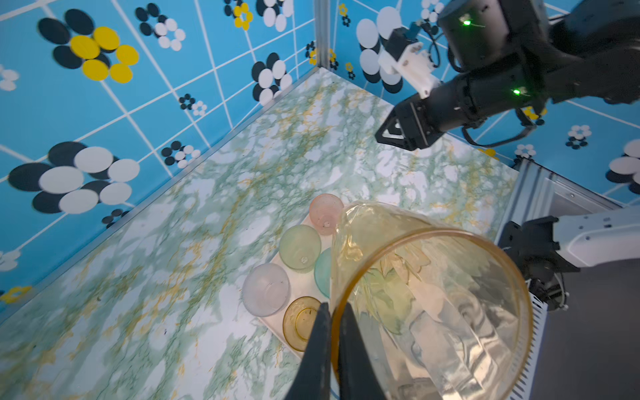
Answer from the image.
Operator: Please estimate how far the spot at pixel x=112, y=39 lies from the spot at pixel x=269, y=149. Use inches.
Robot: 13.7
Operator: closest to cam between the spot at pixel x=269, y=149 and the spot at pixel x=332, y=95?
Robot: spot at pixel x=269, y=149
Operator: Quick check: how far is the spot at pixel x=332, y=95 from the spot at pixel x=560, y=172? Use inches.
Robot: 27.9
